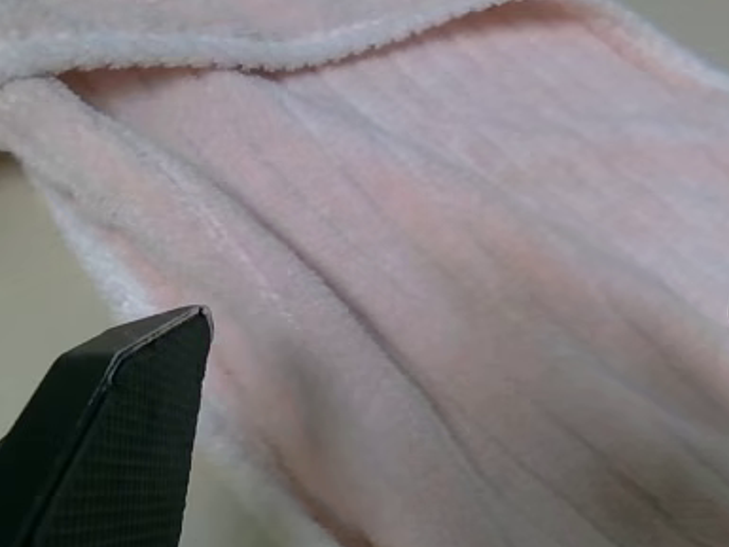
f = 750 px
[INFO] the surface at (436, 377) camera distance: 15.0 cm
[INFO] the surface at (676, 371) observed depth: 16.1 cm
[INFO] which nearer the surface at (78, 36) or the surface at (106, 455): the surface at (106, 455)
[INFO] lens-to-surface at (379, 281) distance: 16.5 cm
